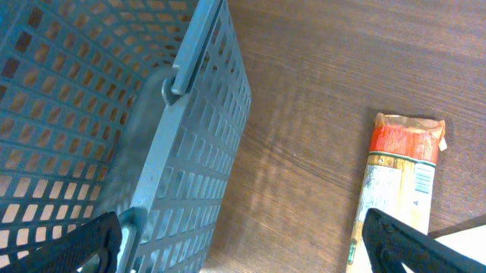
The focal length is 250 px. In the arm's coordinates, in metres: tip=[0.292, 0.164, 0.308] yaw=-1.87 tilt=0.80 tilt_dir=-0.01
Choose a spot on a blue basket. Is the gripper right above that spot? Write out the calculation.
Blue basket: at (91, 98)
Spot straight below the gripper: (298, 217)
Offset right in the image: about -0.303 m
Offset up in the image: about 0.175 m
Image right, in the arm's axes = (cos(yaw), sin(yaw)) = (cos(-1.87), sin(-1.87)) = (-0.295, -0.956)
Image up, in the arm's axes = (-sin(yaw), cos(yaw)) = (0.956, -0.295)
Move = offset right * image right + offset up * image up = -0.303 * (-0.295, -0.956) + 0.175 * (0.956, -0.295) = (0.257, 0.238) m
New position = tip + move = (0.292, 0.164) + (0.257, 0.238) = (0.549, 0.402) m
Distance to move = sqrt(0.257^2 + 0.238^2) = 0.350 m
Lined up (within 0.02 m)? 0.350 >= 0.02, so no
